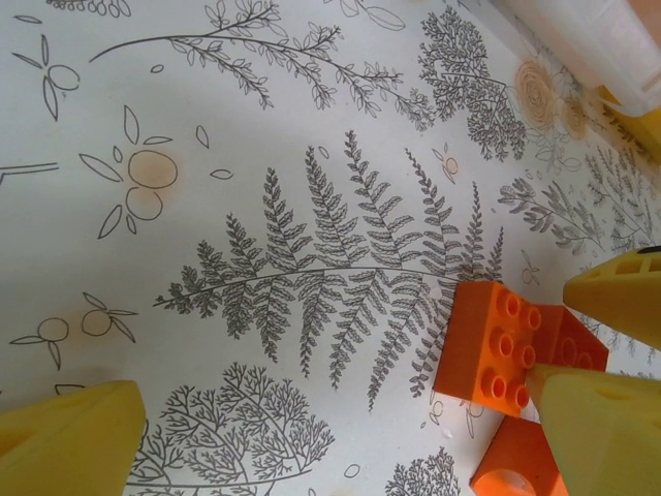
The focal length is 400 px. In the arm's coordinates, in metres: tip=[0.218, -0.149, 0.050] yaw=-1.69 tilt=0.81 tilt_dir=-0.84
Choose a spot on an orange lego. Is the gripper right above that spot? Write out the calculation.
Orange lego: pixel (563, 341)
Where the gripper would land: (269, 372)
Error right in the picture ≈ 0.126 m
Error up in the picture ≈ 0.003 m
Picture right, in the arm's axes = (cos(yaw), sin(yaw)) = (cos(-1.69), sin(-1.69)) = (-0.119, -0.993)
Picture up, in the arm's axes = (-sin(yaw), cos(yaw)) = (0.993, -0.119)
Move = error right × picture right + error up × picture up = 0.126 × (-0.119, -0.993) + 0.003 × (0.993, -0.119) = (-0.012, -0.125) m
New position = tip + move = (0.218, -0.149) + (-0.012, -0.125) = (0.206, -0.274) m
Distance to move = √((-0.012)² + (-0.125)²) = 0.126 m
Lined up (within 0.02 m)? 0.126 ≥ 0.02, so no
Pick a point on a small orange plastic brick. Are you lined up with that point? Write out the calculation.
Small orange plastic brick: pixel (488, 357)
Where the gripper would land: (269, 372)
Error right in the picture ≈ 0.081 m
Error up in the picture ≈ 0.000 m
Picture right, in the arm's axes = (cos(yaw), sin(yaw)) = (cos(-1.69), sin(-1.69)) = (-0.119, -0.993)
Picture up, in the arm's axes = (-sin(yaw), cos(yaw)) = (0.993, -0.119)
Move = error right × picture right + error up × picture up = 0.081 × (-0.119, -0.993) + 0.000 × (0.993, -0.119) = (-0.010, -0.080) m
New position = tip + move = (0.218, -0.149) + (-0.010, -0.080) = (0.208, -0.229) m
Distance to move = √((-0.010)² + (-0.080)²) = 0.081 m
Lined up (within 0.02 m)? 0.081 ≥ 0.02, so no
